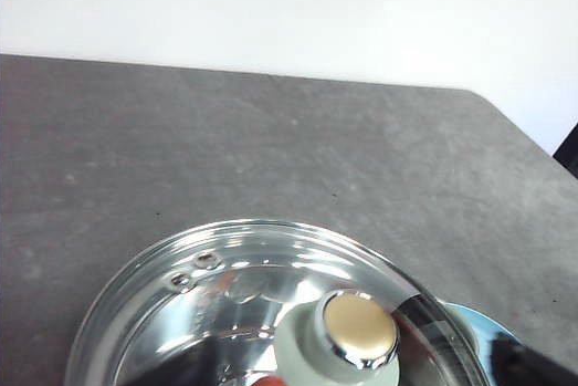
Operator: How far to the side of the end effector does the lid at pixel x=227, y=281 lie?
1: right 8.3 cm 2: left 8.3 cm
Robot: 2
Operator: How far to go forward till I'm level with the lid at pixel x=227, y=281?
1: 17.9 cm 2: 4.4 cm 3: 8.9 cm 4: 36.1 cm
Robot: 1
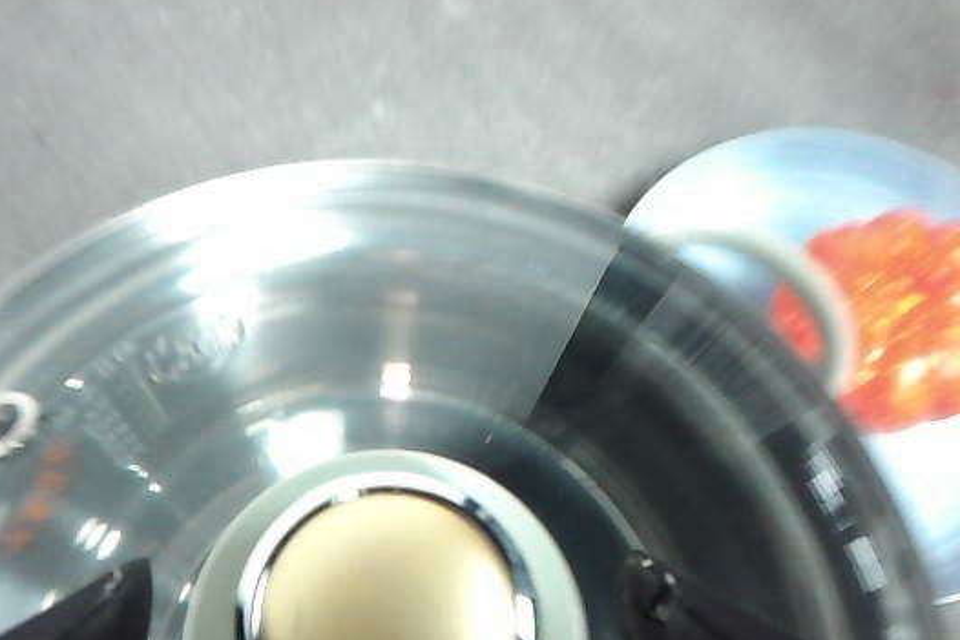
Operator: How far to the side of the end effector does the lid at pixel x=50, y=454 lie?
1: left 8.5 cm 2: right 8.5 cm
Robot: 1
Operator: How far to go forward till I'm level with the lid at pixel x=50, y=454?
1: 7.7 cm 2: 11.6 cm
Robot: 1
